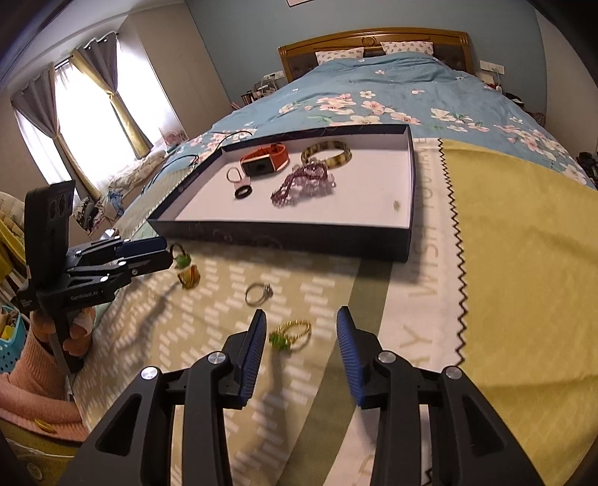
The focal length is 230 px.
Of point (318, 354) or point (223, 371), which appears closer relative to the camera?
point (223, 371)

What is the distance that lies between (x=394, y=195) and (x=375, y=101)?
67.2 centimetres

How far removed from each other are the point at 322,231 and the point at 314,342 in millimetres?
70

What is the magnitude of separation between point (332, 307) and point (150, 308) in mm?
176

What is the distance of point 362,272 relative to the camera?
0.492ft

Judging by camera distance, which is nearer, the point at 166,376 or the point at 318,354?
the point at 166,376

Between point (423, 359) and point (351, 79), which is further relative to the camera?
point (351, 79)

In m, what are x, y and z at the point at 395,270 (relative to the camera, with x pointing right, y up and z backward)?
(0.063, -0.007, -0.143)

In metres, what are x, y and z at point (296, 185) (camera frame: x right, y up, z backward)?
(-0.004, 0.079, -0.241)

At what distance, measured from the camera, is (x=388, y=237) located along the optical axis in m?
0.132

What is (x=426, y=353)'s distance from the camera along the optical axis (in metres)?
0.103

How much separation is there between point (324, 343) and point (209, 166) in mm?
327

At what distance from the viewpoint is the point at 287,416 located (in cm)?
10.3

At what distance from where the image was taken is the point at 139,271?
16.5 centimetres

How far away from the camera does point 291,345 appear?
13.1 cm

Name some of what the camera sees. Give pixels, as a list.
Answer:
- gold ring (291,334)
- silver ring (258,294)

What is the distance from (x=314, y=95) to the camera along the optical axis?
2.389 feet

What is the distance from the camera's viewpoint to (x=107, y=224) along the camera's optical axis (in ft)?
4.873
